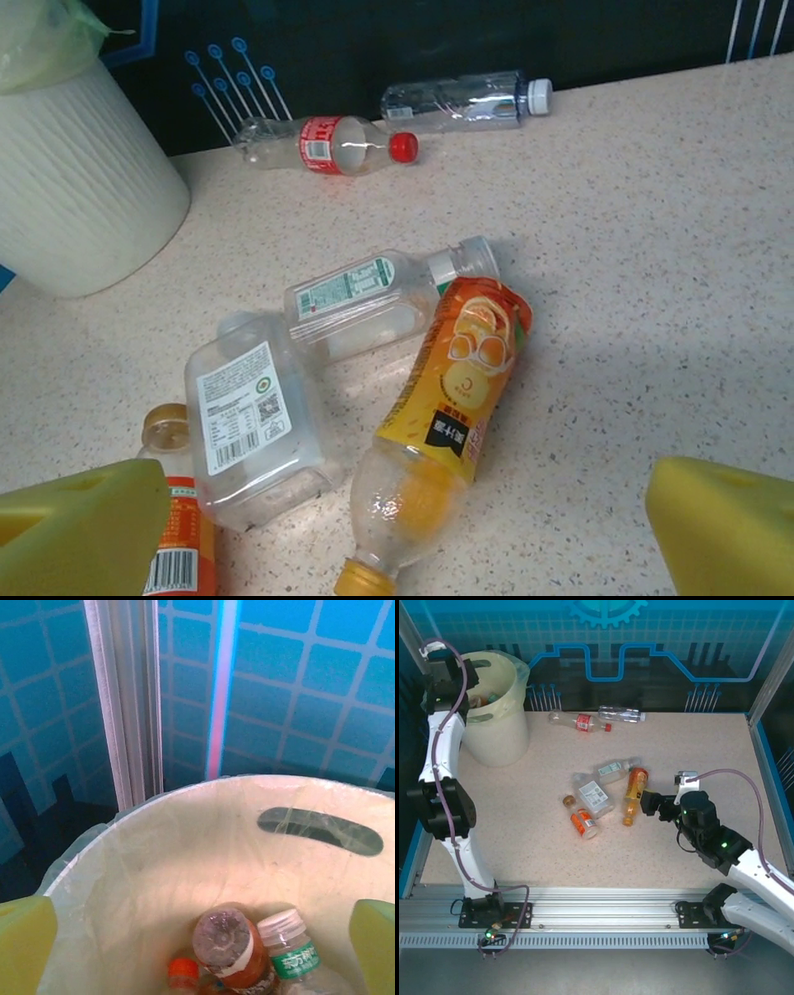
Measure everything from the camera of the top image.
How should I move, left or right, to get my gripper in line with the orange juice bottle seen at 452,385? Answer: Right, judging by the image.
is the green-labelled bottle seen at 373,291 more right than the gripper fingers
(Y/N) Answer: N
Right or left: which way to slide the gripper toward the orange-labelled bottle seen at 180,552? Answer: Left, I think.
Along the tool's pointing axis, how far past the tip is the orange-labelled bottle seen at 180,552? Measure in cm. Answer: Approx. 11.5 centimetres.
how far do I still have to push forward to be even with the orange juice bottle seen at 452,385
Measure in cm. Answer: Approx. 16.4 centimetres.
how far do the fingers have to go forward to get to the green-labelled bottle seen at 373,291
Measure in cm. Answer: 24.7 centimetres along the approach axis.
